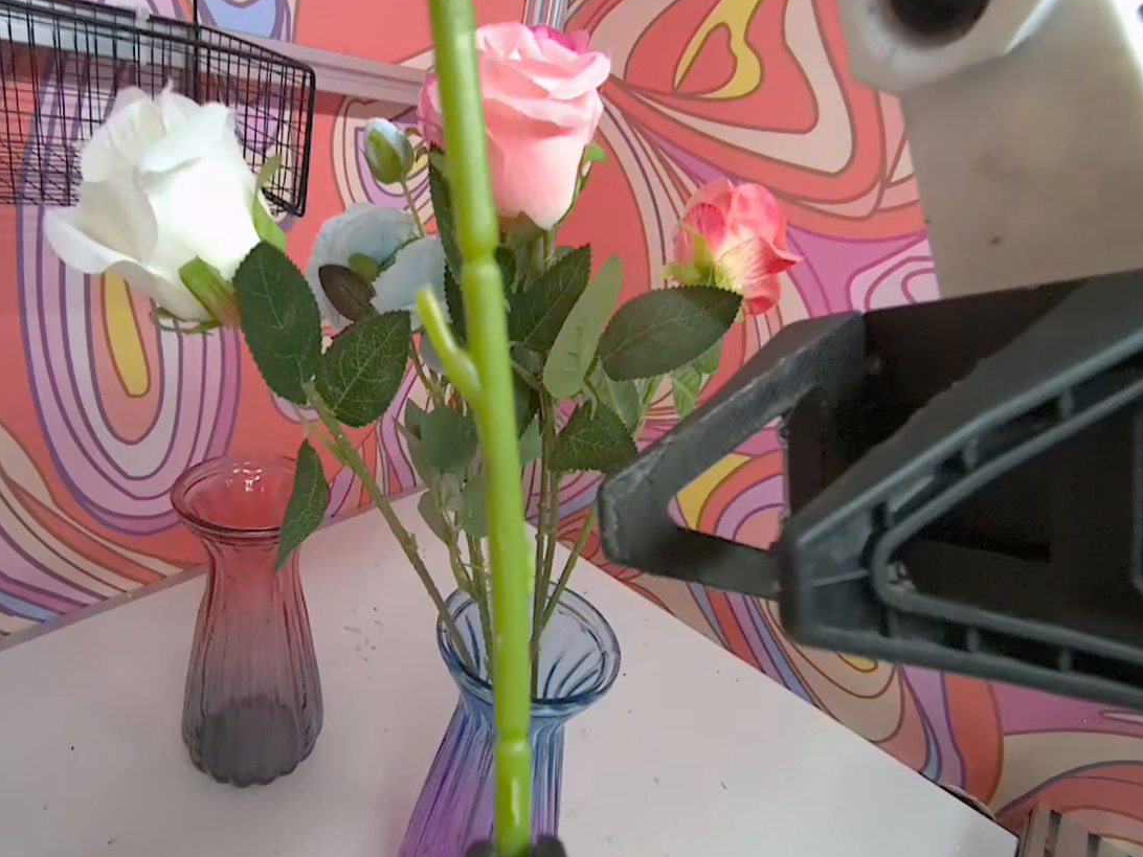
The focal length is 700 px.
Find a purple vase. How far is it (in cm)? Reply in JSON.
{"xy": [252, 716], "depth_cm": 49.5}
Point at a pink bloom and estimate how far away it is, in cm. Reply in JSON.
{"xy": [544, 74], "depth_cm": 22.3}
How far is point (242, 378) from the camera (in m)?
0.720
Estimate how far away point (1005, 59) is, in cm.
12.7
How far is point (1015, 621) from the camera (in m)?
0.105
